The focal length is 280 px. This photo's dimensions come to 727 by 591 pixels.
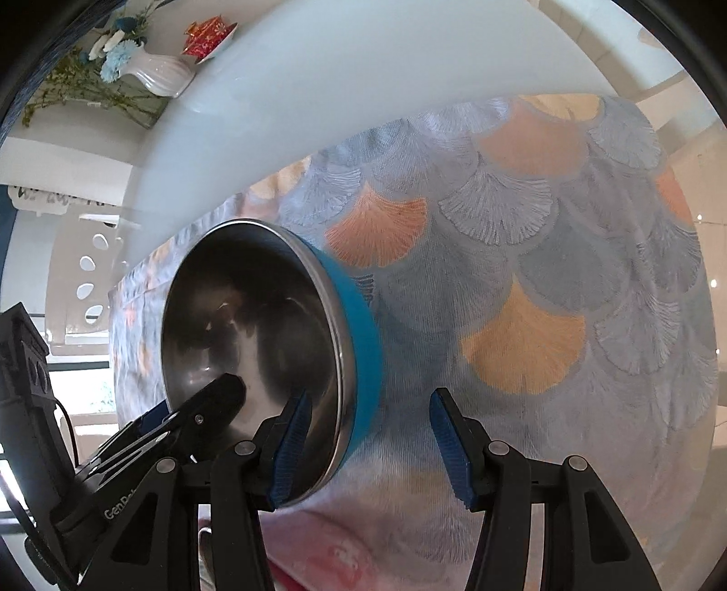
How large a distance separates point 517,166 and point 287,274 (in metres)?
0.126

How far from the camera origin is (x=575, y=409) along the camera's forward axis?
9.3 cm

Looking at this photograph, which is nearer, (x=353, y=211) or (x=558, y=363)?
(x=558, y=363)

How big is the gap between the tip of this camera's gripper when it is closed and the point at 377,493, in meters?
0.055

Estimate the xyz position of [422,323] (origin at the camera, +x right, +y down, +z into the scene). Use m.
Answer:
(0.026, 0.001, 0.126)

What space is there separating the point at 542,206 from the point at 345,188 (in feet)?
0.347

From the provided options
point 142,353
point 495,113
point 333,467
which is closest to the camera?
point 333,467

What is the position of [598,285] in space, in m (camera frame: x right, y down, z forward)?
(0.102, -0.016, 0.091)

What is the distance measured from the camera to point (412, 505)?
12.2 cm

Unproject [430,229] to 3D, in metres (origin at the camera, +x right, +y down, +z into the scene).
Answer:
(0.030, -0.044, 0.126)

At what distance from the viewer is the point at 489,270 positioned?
11.4 centimetres

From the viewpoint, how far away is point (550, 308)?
101 mm

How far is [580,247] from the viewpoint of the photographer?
0.095 m

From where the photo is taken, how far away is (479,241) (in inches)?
4.56

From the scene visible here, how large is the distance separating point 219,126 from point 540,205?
31.7 cm

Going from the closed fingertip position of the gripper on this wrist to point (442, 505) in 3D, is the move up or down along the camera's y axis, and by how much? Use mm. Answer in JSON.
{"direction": "down", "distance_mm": 55}

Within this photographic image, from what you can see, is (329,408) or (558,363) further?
(329,408)

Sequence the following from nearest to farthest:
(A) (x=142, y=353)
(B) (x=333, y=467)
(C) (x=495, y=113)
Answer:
(B) (x=333, y=467) → (C) (x=495, y=113) → (A) (x=142, y=353)

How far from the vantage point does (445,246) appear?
123mm

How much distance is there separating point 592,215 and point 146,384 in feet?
1.418

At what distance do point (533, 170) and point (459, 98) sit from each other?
6.4 centimetres

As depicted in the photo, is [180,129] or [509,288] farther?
[180,129]

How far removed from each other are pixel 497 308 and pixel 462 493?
0.251 feet

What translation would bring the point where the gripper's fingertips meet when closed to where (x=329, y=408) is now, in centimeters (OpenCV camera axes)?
(-1.9, 0.5, 0.1)

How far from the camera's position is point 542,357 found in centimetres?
10.2

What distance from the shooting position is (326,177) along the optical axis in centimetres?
15.3

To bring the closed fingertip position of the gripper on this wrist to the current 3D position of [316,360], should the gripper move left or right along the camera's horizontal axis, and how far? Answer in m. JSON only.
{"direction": "left", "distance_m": 0.026}
